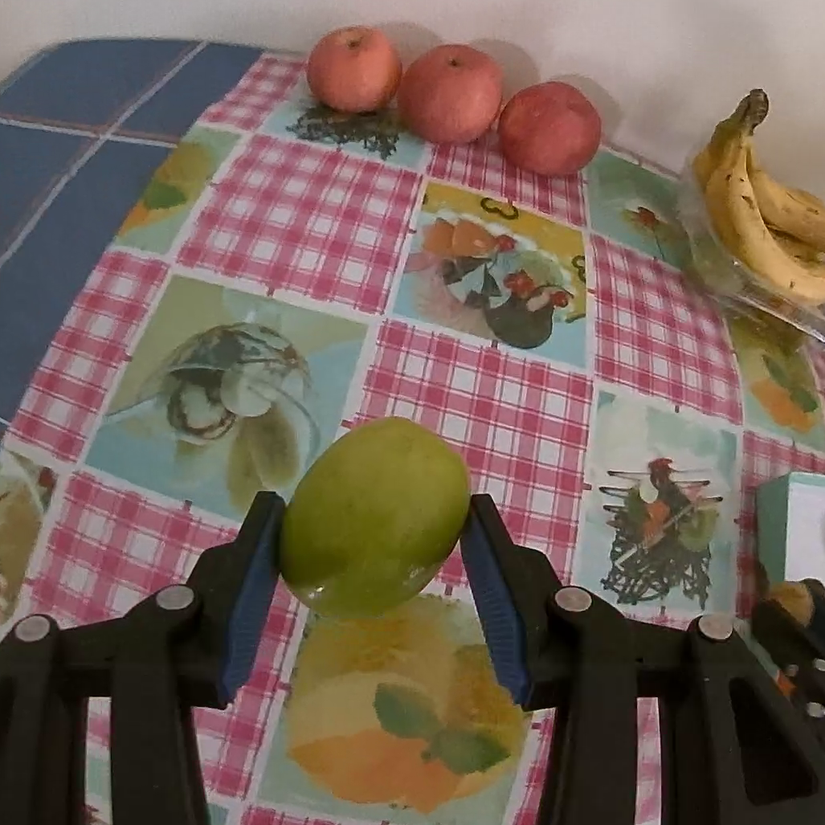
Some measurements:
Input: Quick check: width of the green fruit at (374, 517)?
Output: about 34 mm
